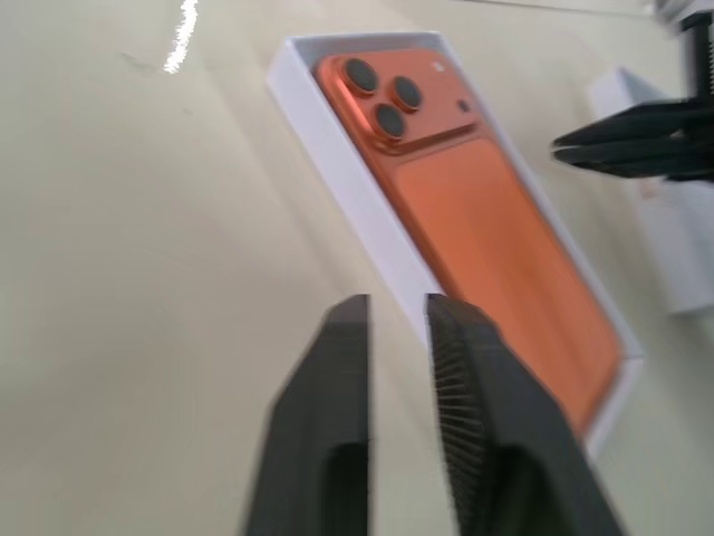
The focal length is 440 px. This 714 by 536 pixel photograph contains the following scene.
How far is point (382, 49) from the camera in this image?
19.5 centimetres

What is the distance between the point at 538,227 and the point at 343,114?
0.110 m

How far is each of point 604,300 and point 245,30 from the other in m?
0.208

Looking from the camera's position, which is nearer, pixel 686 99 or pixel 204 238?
pixel 204 238

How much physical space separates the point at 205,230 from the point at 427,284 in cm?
7.7

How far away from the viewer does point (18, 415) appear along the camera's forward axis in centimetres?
9.6

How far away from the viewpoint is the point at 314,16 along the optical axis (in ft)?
0.690

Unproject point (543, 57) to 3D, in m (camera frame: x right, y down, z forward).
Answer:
(0.141, -0.161, 0.330)

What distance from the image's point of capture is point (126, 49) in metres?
0.150

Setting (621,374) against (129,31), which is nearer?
(129,31)

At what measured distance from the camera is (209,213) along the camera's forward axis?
0.141 m

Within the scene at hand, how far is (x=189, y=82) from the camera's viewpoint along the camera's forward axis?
158mm

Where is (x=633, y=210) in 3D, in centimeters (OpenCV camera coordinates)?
(19.5, -4.2, 30.8)

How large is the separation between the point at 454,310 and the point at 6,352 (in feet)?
0.328

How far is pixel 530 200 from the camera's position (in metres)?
0.218

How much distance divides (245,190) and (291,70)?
0.177ft

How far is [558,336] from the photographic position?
0.613 ft

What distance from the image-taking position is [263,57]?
18.1cm

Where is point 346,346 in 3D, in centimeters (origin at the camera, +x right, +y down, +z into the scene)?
(-0.2, 1.3, 7.5)

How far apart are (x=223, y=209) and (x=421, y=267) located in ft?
0.231
